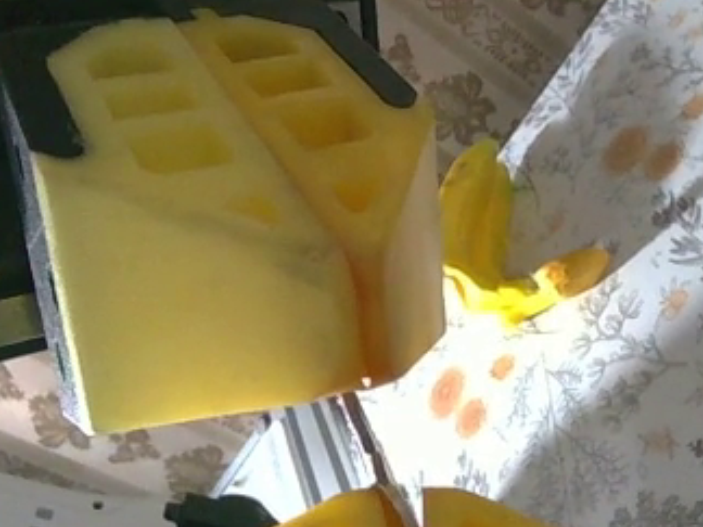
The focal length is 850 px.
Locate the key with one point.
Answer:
[376, 471]

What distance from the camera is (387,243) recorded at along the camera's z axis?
88 mm

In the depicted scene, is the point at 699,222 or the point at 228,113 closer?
the point at 228,113

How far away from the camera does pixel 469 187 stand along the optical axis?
23.56 inches

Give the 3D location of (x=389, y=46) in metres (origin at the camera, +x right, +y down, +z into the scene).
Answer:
(0.033, -0.186, 0.718)

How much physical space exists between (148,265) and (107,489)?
0.778 metres

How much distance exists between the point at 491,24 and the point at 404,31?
8.0 cm

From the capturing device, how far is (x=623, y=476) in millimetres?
424

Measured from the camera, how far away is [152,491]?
2.698 ft

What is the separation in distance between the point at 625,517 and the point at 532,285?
0.496ft

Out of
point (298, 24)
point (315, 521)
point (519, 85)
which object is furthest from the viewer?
point (519, 85)

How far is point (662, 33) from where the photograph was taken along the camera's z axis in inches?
22.63

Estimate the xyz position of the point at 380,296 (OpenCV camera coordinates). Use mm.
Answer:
(3, 3, 87)

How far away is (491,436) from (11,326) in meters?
0.408

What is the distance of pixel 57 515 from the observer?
0.440 meters

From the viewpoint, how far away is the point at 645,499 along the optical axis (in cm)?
40.5

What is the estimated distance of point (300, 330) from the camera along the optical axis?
0.088 metres

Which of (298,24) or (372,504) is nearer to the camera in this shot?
(372,504)
